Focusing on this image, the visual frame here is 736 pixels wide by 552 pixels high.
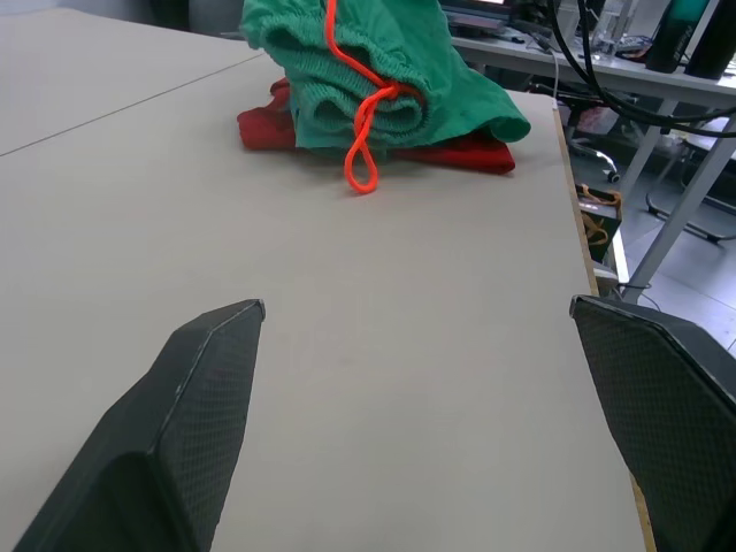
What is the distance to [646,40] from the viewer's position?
960 mm

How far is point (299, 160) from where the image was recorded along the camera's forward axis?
0.345 m

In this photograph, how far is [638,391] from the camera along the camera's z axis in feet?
0.250

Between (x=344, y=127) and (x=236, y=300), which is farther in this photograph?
(x=344, y=127)

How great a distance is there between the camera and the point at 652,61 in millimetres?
924

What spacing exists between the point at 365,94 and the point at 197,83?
27.4cm

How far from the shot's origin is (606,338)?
8.7cm

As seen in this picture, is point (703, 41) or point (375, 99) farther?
point (703, 41)

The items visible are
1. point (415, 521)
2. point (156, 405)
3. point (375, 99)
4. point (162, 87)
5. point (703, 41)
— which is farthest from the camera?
point (703, 41)

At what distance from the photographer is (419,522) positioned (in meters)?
0.133

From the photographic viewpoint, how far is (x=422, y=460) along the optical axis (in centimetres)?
15.1

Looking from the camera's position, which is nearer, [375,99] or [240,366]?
[240,366]

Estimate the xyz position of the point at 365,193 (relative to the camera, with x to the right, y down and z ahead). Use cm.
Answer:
(0.1, -5.6, 31.0)

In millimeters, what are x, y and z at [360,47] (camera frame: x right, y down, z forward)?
(-2, -154, 304)

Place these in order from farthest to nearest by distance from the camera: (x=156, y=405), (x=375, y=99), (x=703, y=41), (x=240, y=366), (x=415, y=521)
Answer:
(x=703, y=41)
(x=375, y=99)
(x=415, y=521)
(x=240, y=366)
(x=156, y=405)

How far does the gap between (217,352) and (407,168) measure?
0.987 feet

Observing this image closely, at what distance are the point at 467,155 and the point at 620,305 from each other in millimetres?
292

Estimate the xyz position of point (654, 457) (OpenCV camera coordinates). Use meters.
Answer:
(0.047, 0.029, 0.072)

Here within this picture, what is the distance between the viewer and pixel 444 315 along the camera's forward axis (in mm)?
214

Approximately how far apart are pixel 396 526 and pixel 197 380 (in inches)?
3.66

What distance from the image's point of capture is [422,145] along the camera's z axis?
0.357m

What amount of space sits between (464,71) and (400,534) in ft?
1.119

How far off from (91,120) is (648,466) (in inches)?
17.41
